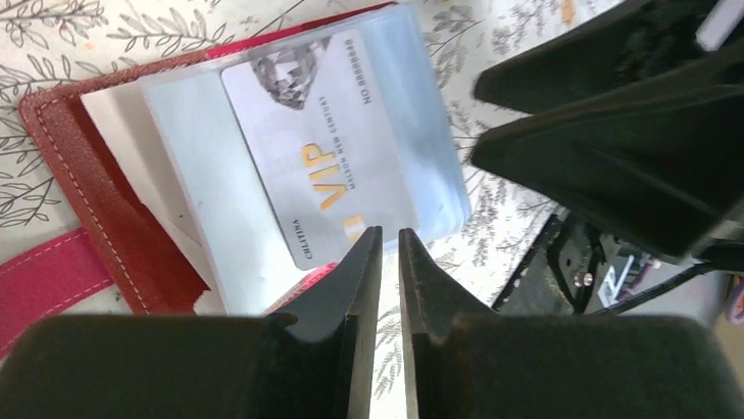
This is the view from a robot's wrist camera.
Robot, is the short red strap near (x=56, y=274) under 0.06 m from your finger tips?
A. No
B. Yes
A
